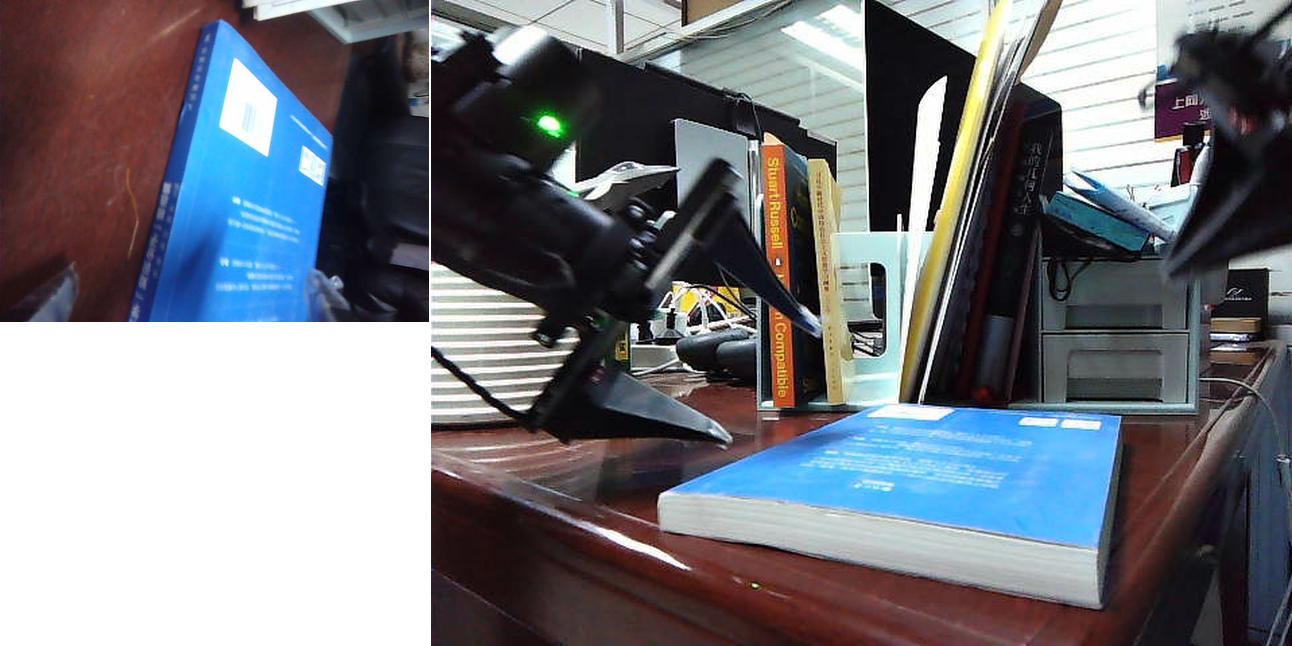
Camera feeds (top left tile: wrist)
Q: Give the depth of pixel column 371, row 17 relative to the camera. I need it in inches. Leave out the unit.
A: 13.0
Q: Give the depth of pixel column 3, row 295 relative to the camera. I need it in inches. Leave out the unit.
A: 4.1
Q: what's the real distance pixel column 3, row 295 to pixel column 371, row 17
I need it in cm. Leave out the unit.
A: 38.4
